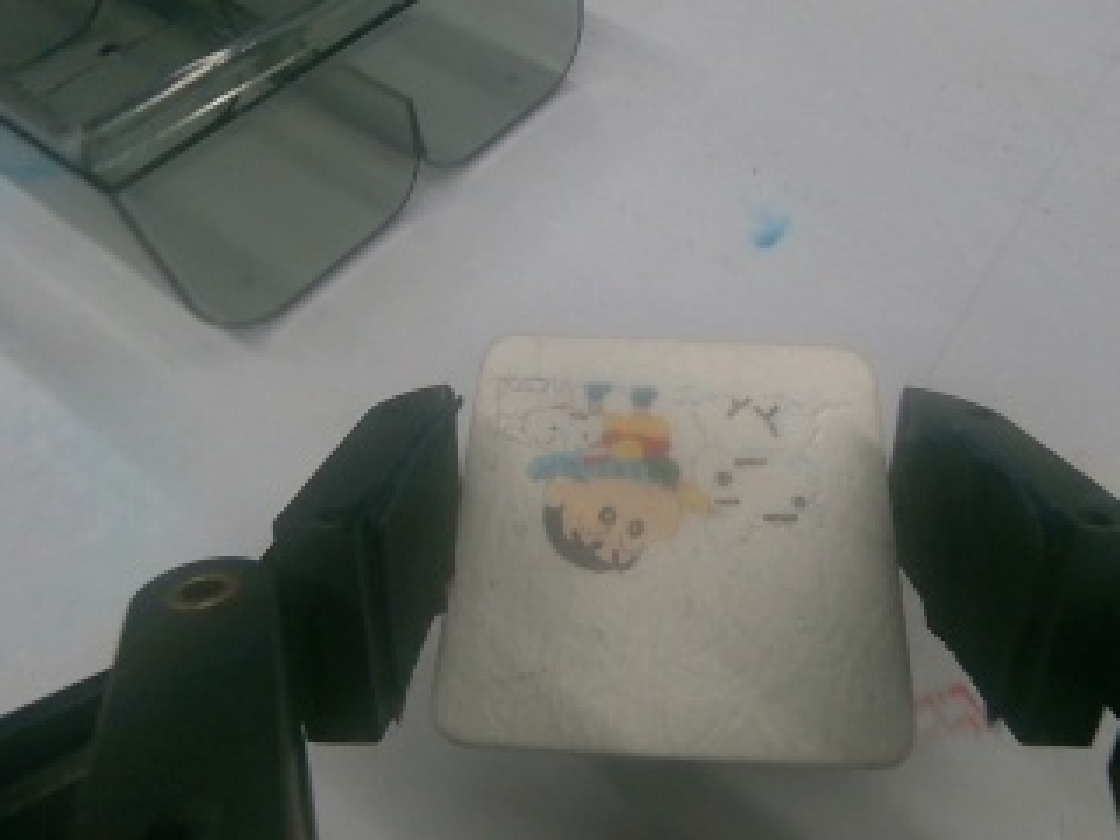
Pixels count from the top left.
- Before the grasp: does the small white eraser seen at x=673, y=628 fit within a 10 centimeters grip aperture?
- Yes
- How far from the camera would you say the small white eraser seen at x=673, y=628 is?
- Approximately 8.5 centimeters
